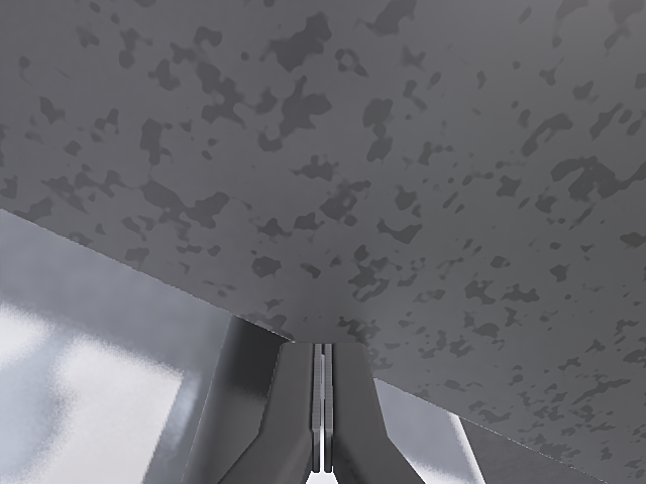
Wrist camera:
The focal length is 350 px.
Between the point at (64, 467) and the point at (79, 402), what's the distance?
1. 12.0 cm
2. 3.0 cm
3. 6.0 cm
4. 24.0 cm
3
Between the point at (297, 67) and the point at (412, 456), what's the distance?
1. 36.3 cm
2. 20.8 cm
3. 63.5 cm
3
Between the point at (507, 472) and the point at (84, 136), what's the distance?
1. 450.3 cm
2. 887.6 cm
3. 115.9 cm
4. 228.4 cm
4
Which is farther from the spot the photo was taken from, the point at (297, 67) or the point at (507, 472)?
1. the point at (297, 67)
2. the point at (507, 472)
2
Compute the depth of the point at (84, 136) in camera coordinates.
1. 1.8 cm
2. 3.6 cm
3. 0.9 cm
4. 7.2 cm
4
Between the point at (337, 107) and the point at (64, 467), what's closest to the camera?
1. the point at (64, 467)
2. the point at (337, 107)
2
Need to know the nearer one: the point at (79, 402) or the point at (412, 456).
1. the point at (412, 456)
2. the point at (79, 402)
2
